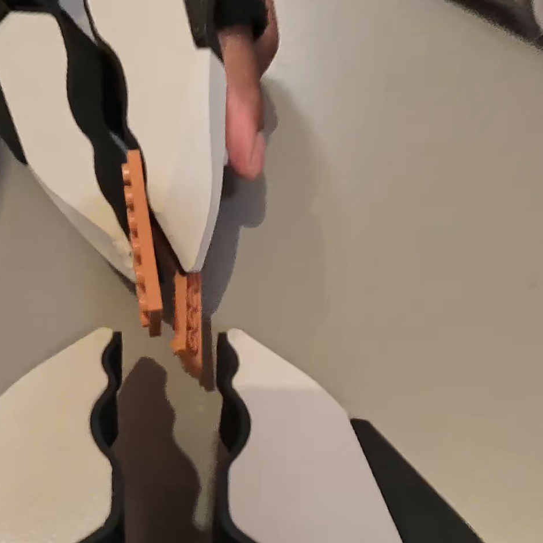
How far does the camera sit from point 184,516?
0.140 metres

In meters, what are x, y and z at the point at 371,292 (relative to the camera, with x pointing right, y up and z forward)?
(0.031, -0.010, 0.173)

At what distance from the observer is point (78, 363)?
9.9 cm

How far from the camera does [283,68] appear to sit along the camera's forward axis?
241 mm

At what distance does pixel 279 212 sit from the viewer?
0.198m

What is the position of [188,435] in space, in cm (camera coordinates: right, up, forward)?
(-3.0, -5.9, 15.5)

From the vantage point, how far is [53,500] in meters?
0.063

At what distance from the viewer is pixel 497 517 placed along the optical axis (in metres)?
0.131

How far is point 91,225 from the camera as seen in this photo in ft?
0.441

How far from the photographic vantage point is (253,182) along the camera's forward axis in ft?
0.687

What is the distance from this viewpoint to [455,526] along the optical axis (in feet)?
0.246
